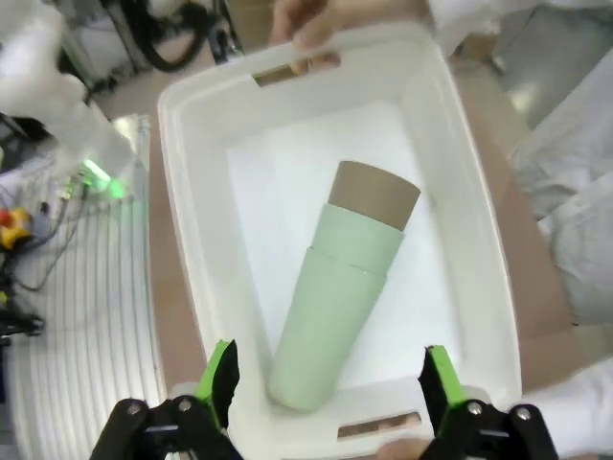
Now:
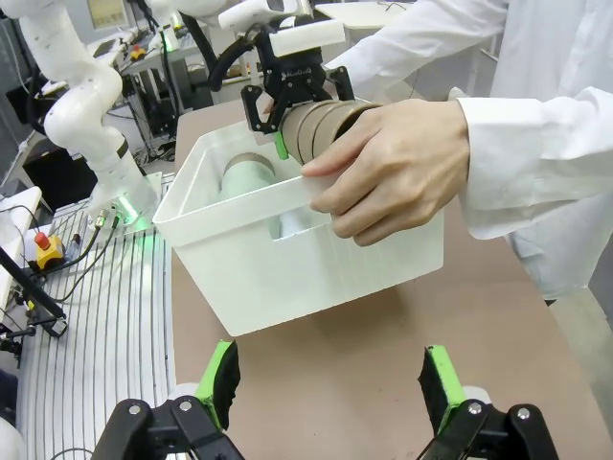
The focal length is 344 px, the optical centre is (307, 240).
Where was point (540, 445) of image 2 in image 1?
on the gripper
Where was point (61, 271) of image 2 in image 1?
[32, 252]
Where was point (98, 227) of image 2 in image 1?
[65, 200]
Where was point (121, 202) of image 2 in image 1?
[88, 167]
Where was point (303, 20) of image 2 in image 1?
out of view
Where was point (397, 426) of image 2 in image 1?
out of view
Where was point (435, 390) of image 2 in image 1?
on the gripper
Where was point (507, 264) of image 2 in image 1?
[554, 300]
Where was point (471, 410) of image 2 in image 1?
on the gripper
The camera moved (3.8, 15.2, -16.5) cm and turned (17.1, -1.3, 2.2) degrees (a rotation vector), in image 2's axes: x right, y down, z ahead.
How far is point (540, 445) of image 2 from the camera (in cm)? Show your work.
Same point in image 1: it moves with the camera, so can't triangulate
Depth by eye ≈ 6.3 cm
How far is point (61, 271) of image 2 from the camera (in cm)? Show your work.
Same point in image 1: (32, 252)
Lens distortion: too large to triangulate
Depth by eye ≈ 78.1 cm
